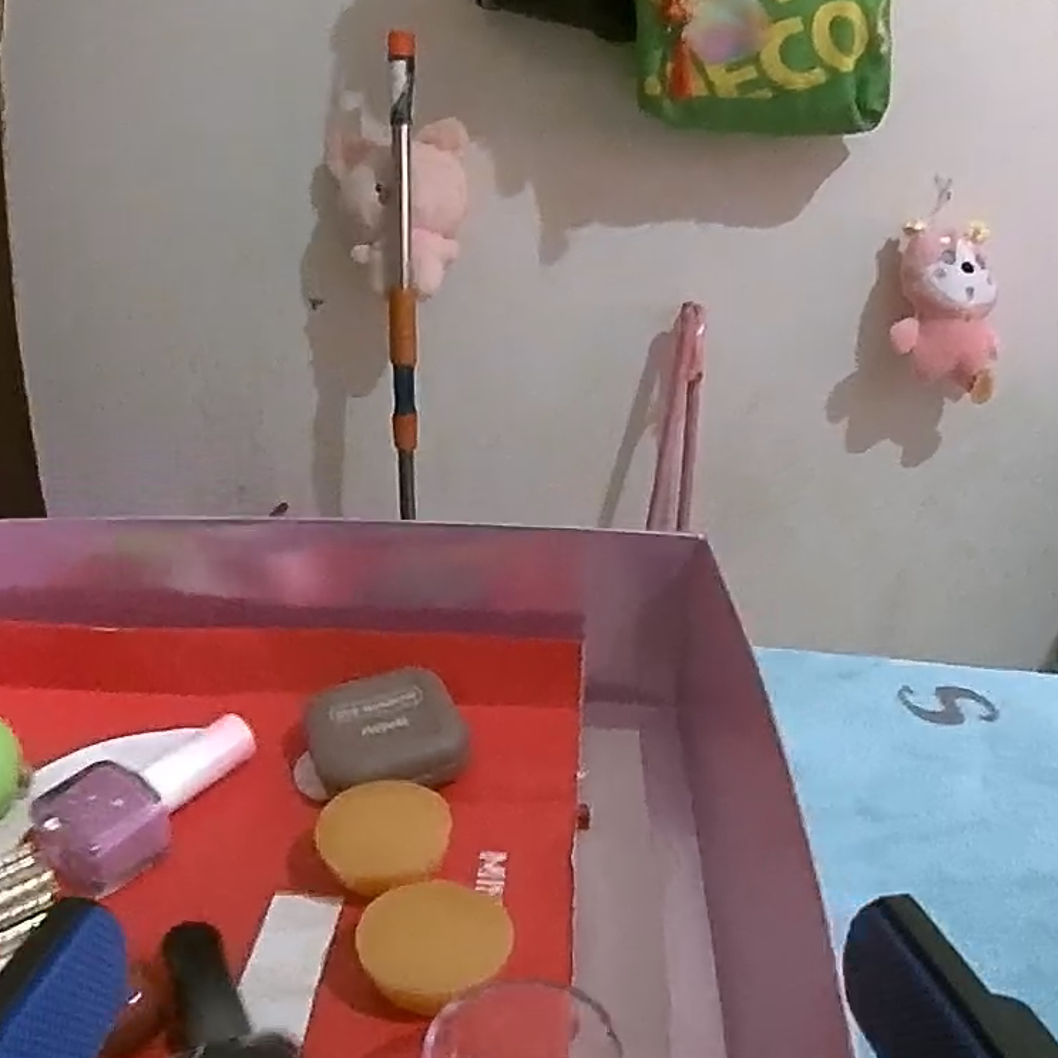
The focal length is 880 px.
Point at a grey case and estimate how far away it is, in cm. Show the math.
Location: (388, 735)
Edges: (305, 742), (464, 720)
Apparent size = √((464 - 305)² + (742 - 720)²) = 161 px
True size ≈ 5.0 cm
Depth = focal length · true size / apparent size = 880 · 5.0 / 161 = 27.3 cm
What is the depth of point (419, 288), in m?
1.041
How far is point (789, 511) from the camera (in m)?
1.250
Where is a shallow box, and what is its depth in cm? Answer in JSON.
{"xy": [745, 805], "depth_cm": 20.5}
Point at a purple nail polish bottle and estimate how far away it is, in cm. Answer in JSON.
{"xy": [101, 823], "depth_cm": 23.0}
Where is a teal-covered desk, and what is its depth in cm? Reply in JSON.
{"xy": [1050, 877], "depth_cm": 23.1}
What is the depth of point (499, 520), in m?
1.319
